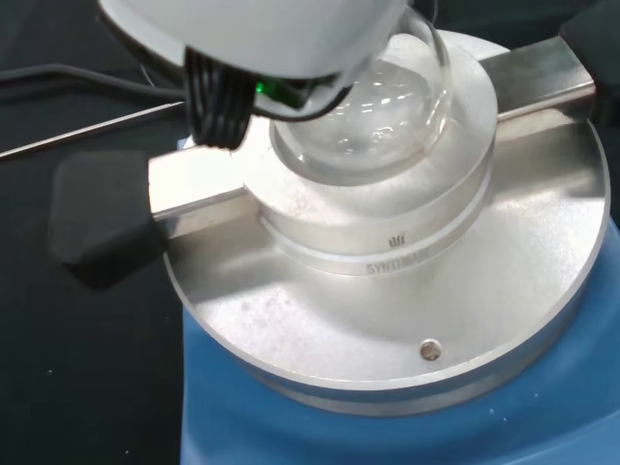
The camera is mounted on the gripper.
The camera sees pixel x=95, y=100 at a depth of 38.6cm.
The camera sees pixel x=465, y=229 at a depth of 17.4cm.
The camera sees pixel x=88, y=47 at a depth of 41.7cm.
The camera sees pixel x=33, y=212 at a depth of 34.1cm.
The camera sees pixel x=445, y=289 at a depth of 16.8cm.
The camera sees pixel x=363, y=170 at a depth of 15.9cm.
